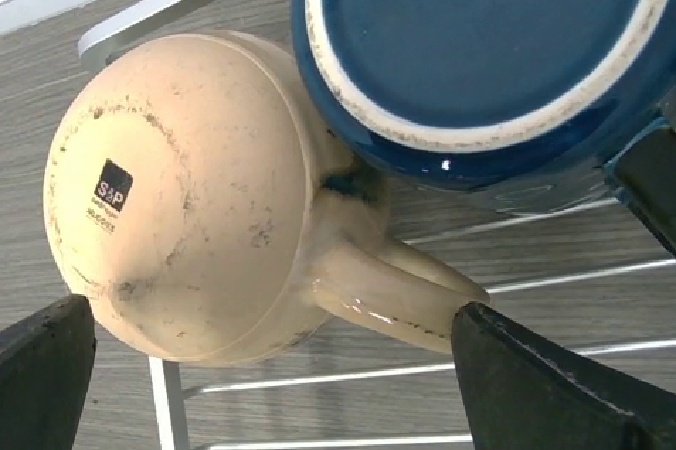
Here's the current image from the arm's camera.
Input: To reach the tan cup at [217, 210] starting at the navy cup at [505, 12], which would be the wrong way to move in the image, right or left?
Output: right
Input: If you cropped inward from the right edge of this photo, which would be cut off first, the navy cup at [505, 12] or the tan cup at [217, 210]?
Output: the navy cup
